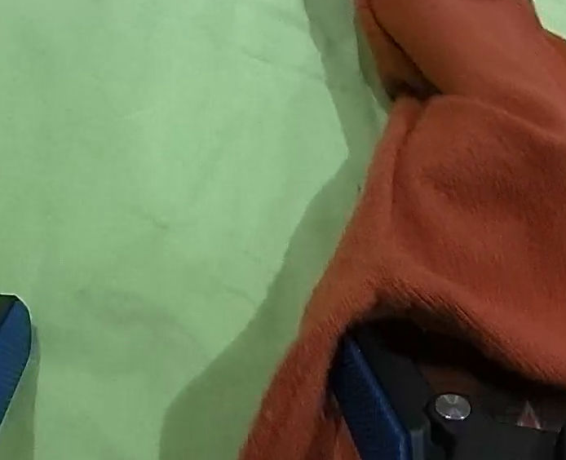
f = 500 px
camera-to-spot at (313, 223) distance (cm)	16.7
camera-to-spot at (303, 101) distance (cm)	19.0
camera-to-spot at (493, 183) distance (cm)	14.2
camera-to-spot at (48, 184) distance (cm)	13.1
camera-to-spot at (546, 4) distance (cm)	35.3
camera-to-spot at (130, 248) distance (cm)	13.4
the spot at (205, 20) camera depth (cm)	18.7
